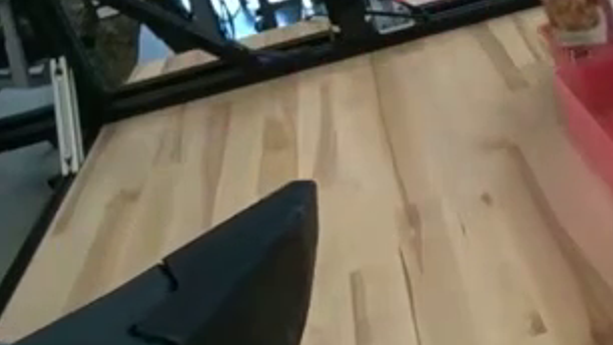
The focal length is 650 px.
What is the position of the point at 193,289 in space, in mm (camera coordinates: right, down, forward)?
(-11, 12, 73)

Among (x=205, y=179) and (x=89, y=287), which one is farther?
(x=205, y=179)

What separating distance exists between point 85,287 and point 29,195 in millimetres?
2245

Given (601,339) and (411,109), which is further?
(411,109)

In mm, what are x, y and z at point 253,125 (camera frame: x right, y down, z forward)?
(-60, -58, 806)

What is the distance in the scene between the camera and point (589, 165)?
548 mm

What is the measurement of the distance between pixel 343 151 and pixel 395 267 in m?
0.20

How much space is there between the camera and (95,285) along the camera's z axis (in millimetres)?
644

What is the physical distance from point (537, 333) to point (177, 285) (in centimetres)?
40.9

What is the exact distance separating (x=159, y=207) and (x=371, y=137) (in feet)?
0.76

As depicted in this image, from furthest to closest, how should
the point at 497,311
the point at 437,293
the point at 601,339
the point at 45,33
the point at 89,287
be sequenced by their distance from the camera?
the point at 45,33 → the point at 89,287 → the point at 437,293 → the point at 497,311 → the point at 601,339

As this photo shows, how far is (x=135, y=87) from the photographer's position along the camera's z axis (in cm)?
96.1

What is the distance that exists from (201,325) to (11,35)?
2.57 m

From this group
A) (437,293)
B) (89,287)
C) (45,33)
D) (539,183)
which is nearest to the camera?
(437,293)

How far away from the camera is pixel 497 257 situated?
500 millimetres

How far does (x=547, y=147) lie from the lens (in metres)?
0.59

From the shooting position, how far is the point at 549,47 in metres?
0.74

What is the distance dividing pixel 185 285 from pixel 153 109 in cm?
88.5

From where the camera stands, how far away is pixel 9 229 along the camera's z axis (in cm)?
255.0

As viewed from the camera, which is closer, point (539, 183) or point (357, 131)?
point (539, 183)

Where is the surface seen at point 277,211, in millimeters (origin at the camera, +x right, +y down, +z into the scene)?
(-4, 5, 95)

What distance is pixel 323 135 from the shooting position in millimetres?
737

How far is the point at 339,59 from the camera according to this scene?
888 millimetres
